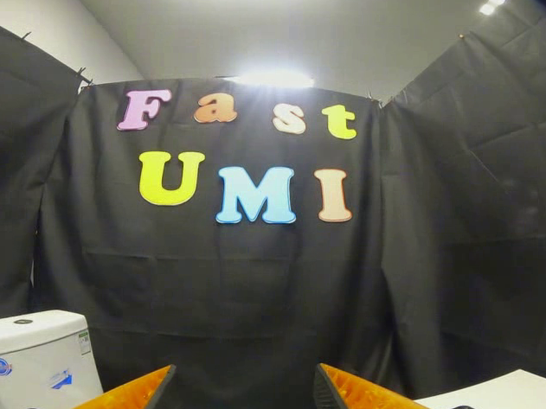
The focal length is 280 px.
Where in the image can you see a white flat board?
(520, 402)

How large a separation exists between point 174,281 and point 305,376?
0.82 metres

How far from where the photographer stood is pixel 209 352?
1072mm

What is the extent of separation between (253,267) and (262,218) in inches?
10.49

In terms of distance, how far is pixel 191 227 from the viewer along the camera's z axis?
127.0 cm

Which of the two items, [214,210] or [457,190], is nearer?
[457,190]

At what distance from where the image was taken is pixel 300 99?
5.265 ft

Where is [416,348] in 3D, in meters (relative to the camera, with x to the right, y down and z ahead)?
(0.587, 0.617, 0.850)

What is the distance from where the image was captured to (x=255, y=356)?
1.08 m

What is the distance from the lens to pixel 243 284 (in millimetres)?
1194

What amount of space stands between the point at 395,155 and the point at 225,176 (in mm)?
904

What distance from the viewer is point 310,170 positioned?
4.638 feet

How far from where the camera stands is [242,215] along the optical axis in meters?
1.30

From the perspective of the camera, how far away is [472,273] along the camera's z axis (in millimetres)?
775

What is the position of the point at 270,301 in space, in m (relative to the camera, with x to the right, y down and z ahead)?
(-0.008, 0.491, 1.173)

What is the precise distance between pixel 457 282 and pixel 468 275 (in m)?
0.06

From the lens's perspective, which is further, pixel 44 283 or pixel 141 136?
pixel 141 136
